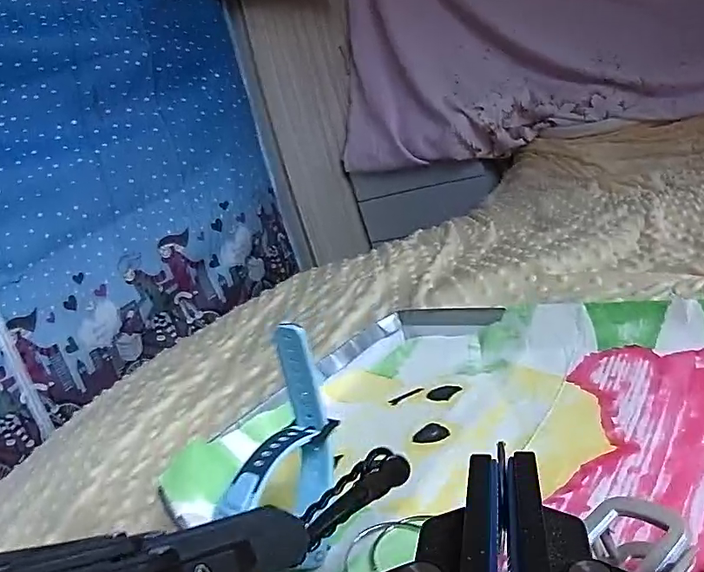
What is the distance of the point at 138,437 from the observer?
402 mm

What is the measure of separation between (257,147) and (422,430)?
1070 mm

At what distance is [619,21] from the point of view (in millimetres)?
1155

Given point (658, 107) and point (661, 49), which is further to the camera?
point (661, 49)

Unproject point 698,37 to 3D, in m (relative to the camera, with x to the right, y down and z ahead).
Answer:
(0.837, -0.678, 1.057)

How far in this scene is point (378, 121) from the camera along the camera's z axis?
142.9 cm

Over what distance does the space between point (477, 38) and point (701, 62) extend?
61.5cm

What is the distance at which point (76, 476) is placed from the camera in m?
0.373

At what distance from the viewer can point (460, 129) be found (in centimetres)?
124.3

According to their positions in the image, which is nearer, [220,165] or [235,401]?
[235,401]

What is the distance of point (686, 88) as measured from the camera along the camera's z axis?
0.925 m

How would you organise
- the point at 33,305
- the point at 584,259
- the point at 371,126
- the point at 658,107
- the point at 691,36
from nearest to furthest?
1. the point at 584,259
2. the point at 33,305
3. the point at 658,107
4. the point at 691,36
5. the point at 371,126

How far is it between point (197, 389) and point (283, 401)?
145mm

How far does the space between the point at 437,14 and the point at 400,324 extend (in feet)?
4.274

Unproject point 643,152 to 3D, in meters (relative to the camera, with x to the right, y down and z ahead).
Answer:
(0.567, -0.283, 0.932)

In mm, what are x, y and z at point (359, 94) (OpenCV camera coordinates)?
(2, -558, 1498)

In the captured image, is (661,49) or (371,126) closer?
(661,49)

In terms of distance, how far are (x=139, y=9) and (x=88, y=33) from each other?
136mm

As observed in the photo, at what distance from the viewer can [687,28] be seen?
1073mm

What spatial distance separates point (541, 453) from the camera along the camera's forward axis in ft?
0.818

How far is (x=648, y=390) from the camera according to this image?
0.862ft

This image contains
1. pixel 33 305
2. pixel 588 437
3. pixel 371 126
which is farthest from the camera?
pixel 371 126

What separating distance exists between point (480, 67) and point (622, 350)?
3.931 feet
